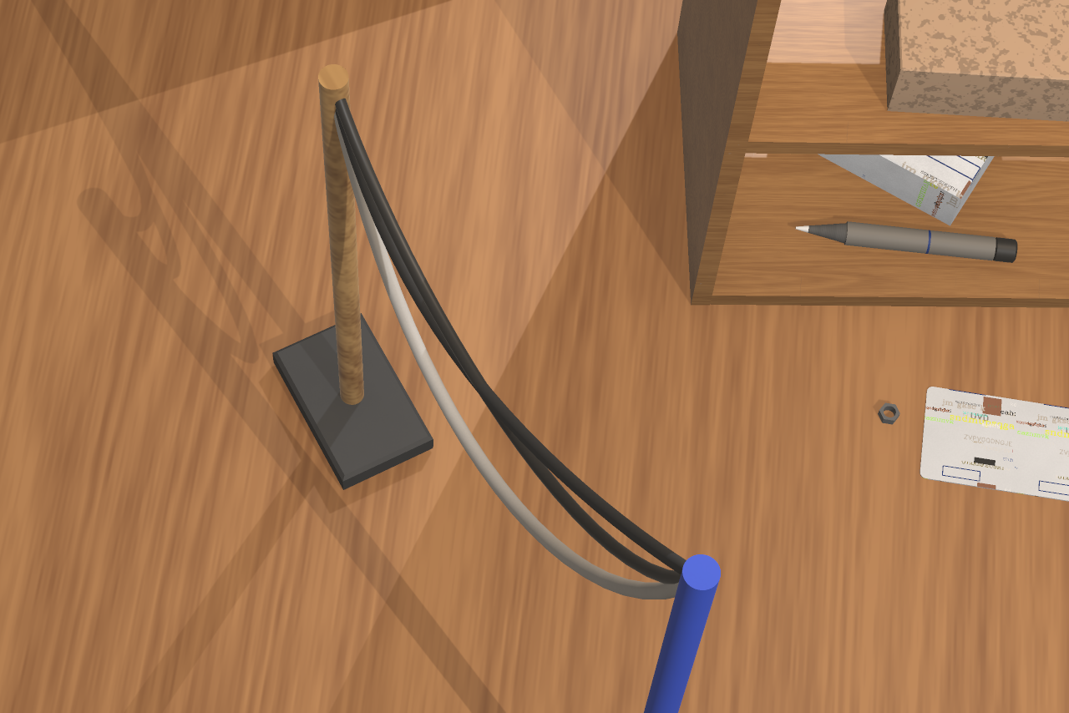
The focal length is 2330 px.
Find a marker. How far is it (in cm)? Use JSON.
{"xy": [918, 240], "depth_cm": 125.2}
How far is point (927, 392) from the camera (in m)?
1.234
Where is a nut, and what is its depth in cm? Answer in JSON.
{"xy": [891, 408], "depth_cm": 122.7}
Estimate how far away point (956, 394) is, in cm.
123.4
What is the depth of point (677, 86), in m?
1.317
